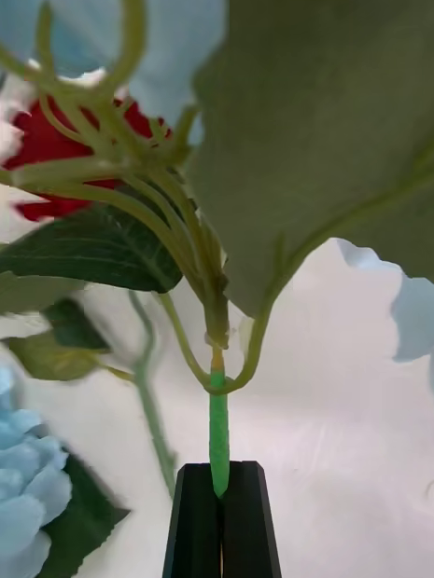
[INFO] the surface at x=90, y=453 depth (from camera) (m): 0.22
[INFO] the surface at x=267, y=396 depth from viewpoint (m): 0.21
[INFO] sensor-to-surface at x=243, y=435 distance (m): 0.21
